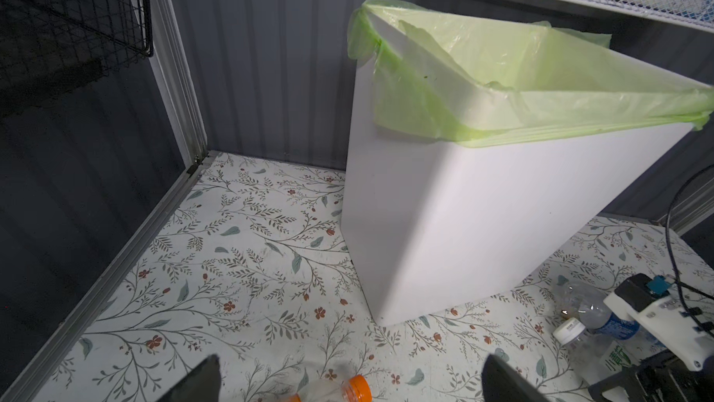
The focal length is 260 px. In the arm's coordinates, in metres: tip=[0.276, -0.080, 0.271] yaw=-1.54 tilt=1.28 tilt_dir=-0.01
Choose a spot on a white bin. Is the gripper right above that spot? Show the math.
White bin: pixel (481, 230)
Where the gripper would land: below the picture
Gap right in the picture ~ 0.143 m
Gap up in the picture ~ 0.146 m
Picture right, in the arm's axes = (cos(yaw), sin(yaw)) = (cos(-1.54), sin(-1.54)) = (0.031, -1.000)
Picture up, in the arm's axes = (-sin(yaw), cos(yaw)) = (1.000, 0.031)
Move = gap right * picture right + gap up * picture up = 0.143 * (0.031, -1.000) + 0.146 * (1.000, 0.031) = (0.150, -0.138) m
Target = tip + move = (0.276, -0.080) + (0.150, -0.138) = (0.426, -0.218) m
Distance to move = sqrt(0.150**2 + (-0.138)**2) = 0.204 m
Lined up (within 0.02 m)? 0.204 >= 0.02, so no
